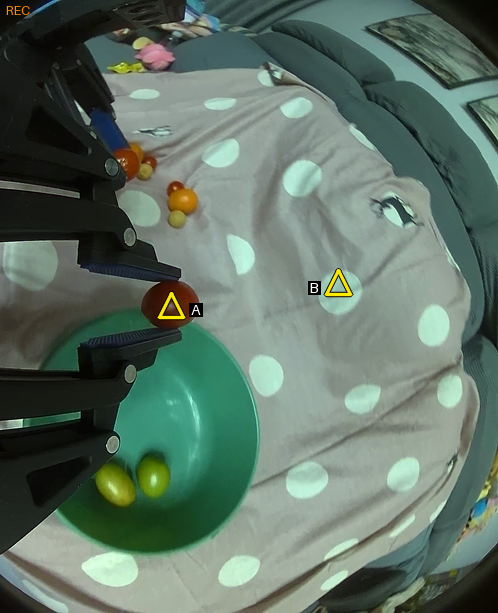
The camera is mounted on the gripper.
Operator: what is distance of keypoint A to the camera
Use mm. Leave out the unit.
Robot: 111
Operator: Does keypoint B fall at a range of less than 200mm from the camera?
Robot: no
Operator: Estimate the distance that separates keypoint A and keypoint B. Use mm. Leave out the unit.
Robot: 297
